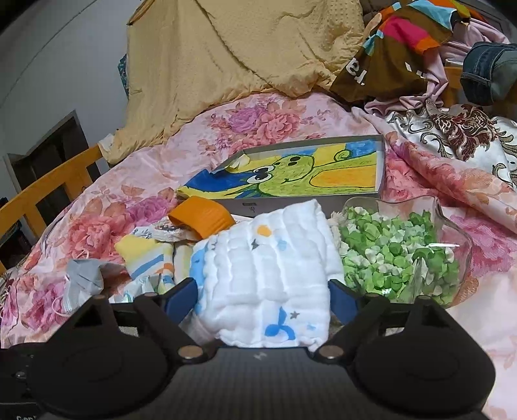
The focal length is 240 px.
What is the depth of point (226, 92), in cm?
76.6
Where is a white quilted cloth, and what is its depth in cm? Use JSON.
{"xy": [268, 268], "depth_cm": 14.8}
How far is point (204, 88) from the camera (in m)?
0.807
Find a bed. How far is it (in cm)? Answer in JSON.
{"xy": [129, 200], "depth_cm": 47.5}
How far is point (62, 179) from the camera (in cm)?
53.9
